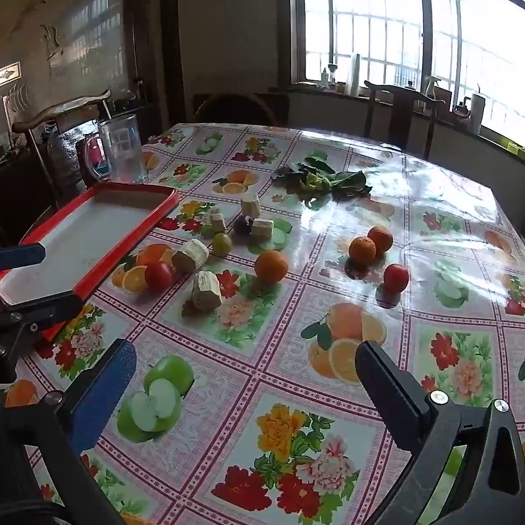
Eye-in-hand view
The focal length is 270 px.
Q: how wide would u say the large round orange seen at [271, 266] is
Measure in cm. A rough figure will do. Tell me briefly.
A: It measures about 3 cm.
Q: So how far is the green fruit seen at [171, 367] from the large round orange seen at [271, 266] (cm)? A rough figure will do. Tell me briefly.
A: My estimate is 14 cm.
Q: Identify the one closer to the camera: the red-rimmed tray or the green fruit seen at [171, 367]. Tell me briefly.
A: Closer: the green fruit
